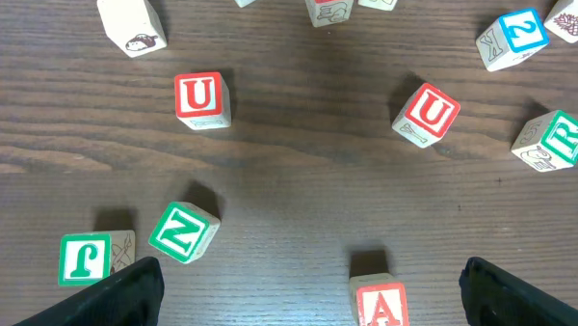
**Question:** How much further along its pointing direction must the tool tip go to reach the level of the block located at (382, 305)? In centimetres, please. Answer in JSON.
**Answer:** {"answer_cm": 6.3}

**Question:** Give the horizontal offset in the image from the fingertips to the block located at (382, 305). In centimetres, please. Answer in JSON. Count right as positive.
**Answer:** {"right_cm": 4.6}

